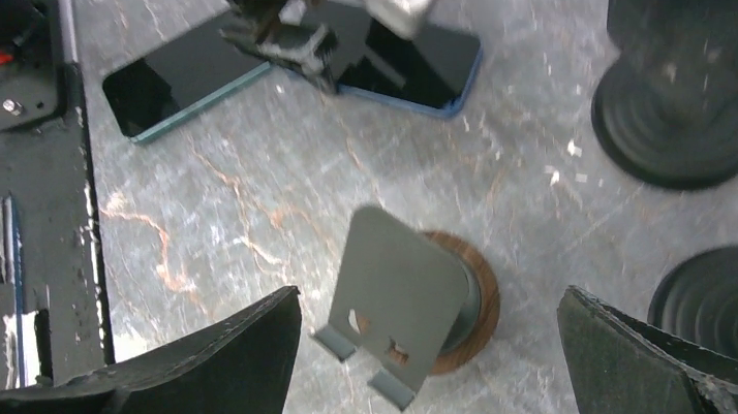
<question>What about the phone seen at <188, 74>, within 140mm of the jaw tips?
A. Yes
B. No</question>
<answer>B</answer>
